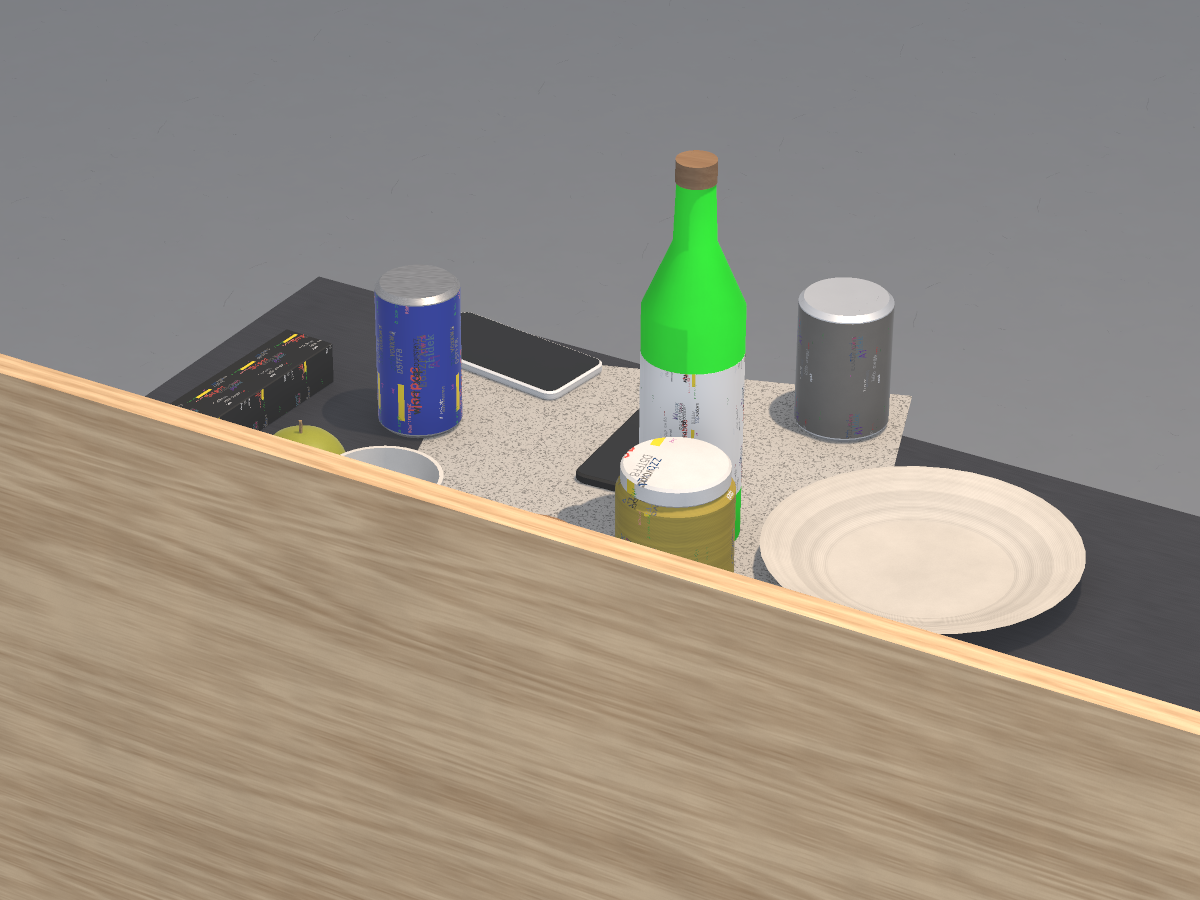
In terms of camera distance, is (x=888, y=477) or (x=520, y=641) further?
(x=888, y=477)

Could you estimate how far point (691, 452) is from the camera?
7.927ft

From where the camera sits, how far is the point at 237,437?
1.99 metres

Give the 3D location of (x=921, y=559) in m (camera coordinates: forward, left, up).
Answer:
(2.481, -0.235, -0.080)

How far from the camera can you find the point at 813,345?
260.8 centimetres

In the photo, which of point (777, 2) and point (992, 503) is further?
point (777, 2)

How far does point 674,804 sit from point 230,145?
2.88 m

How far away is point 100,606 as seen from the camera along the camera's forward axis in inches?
82.94

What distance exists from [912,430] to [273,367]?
4.798ft

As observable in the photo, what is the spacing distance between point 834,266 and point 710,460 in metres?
1.99

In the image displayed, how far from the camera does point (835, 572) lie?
8.087ft

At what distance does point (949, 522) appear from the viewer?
8.289 feet

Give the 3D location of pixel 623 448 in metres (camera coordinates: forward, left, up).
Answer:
(2.614, -0.018, 0.001)

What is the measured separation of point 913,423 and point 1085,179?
2.435ft

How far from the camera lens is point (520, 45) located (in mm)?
5000

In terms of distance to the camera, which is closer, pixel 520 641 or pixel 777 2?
pixel 520 641

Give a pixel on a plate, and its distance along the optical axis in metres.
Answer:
[925,547], 2.496 metres

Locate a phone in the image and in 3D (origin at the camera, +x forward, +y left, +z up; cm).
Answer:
(522, 358), at (274.2, 6.3, 7.4)

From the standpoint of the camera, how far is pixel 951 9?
16.830 ft
